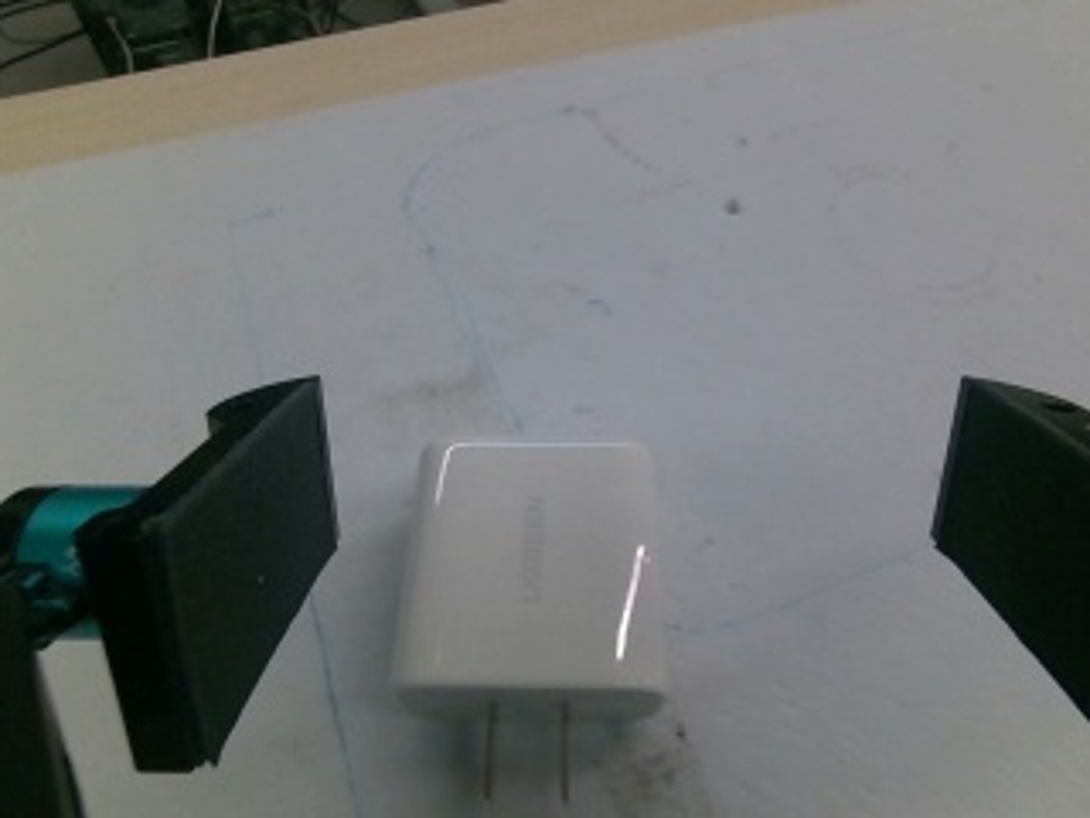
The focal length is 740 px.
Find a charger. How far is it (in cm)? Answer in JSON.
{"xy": [529, 628], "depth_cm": 12.5}
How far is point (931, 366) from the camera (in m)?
0.20
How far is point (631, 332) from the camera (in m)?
0.20
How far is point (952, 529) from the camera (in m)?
0.10
